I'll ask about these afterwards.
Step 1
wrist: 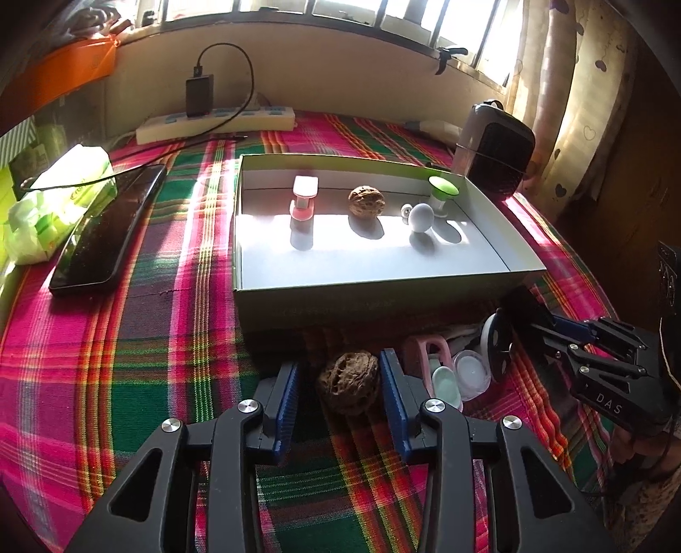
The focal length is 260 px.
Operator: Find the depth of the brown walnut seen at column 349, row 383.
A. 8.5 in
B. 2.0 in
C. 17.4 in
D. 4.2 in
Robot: D.
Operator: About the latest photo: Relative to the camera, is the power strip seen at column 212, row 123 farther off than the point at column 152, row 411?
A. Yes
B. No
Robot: A.
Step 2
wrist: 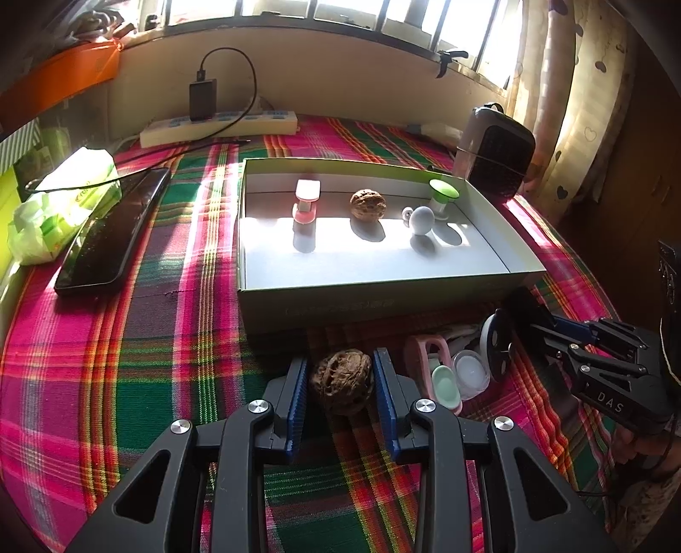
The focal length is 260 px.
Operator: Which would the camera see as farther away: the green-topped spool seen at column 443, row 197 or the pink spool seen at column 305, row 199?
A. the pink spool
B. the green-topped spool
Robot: B.
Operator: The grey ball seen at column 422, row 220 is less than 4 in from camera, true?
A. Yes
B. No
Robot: B.
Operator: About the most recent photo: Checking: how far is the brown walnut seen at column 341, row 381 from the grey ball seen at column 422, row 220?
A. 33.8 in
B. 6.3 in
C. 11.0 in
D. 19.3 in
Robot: B.
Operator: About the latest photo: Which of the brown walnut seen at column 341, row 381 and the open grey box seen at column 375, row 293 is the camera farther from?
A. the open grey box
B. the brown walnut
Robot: A.
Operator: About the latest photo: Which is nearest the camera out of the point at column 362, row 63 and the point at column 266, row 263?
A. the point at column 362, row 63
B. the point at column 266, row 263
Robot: B.
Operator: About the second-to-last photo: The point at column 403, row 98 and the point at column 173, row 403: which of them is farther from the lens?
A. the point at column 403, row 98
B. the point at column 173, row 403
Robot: A.
